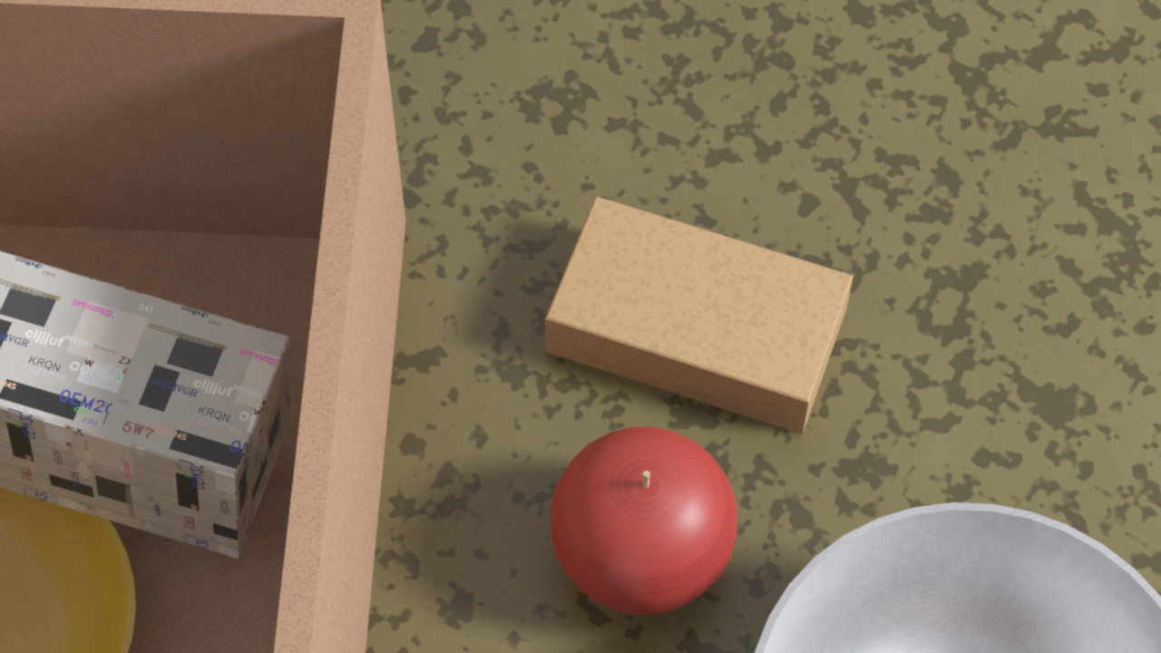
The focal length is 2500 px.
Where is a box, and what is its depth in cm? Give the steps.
Pixel: (697, 314)
Endpoints: (565, 270), (829, 355)
Size in the image = sqrt((829 - 565)^2 + (355 - 270)^2) = 277 px
Physical size: about 11.5 cm
Depth = focal length * physical size / size in the image = 2500 * 11.5 / 277 = 103.8 cm
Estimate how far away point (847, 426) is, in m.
1.038
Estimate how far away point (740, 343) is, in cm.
102.1
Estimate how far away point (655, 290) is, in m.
1.032
